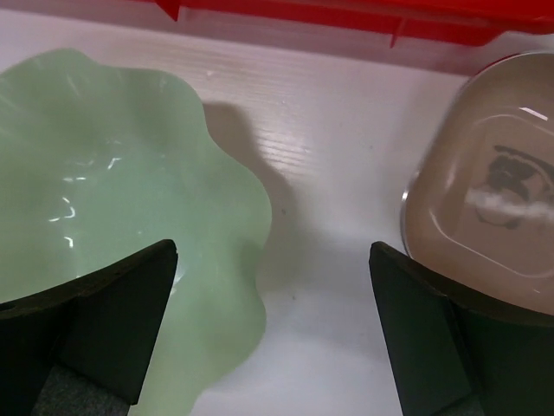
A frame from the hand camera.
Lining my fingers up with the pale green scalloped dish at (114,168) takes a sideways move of 120 mm left.
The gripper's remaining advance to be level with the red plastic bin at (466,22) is 85 mm.
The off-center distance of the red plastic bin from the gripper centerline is 89 mm right.
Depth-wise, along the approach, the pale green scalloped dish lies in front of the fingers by 99 mm.
